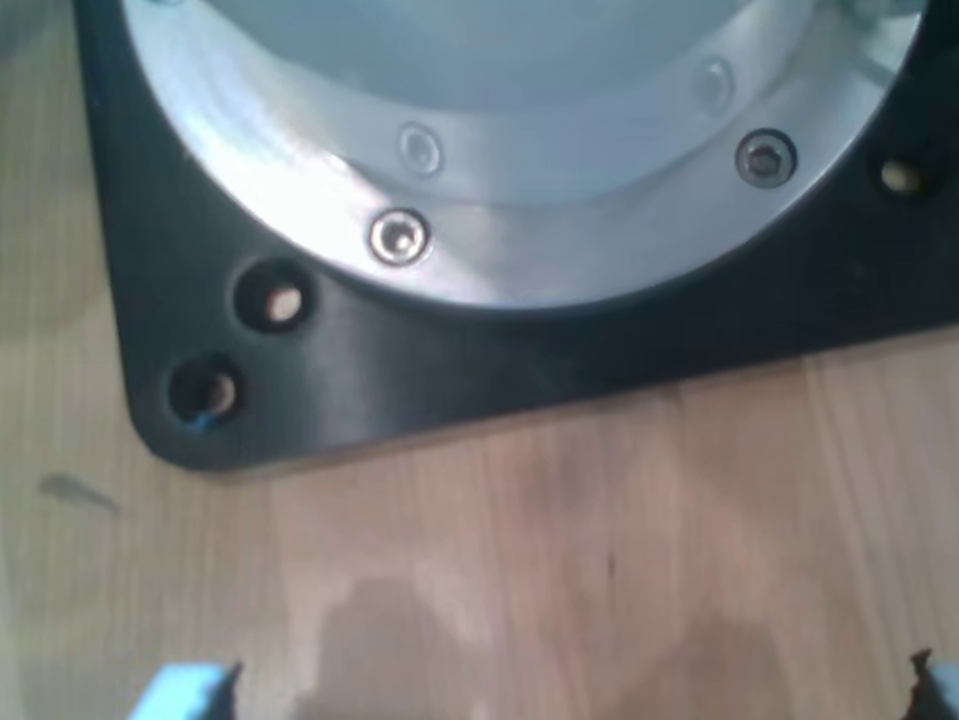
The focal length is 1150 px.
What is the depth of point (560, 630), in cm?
17.2
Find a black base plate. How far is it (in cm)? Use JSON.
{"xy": [869, 262], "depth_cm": 17.1}
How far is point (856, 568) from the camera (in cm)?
17.1
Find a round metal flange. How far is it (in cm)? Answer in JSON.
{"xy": [539, 230], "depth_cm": 14.7}
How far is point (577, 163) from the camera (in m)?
0.122
